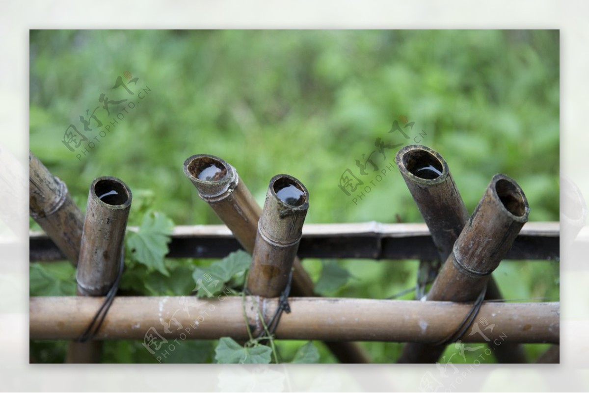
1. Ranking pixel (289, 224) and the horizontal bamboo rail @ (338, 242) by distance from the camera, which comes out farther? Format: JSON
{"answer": "horizontal bamboo rail @ (338, 242)"}
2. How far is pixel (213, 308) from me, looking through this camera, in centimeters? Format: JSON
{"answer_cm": 101.2}
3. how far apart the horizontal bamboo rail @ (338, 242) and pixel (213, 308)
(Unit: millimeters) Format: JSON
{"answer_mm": 175}
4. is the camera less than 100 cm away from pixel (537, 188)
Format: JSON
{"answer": false}
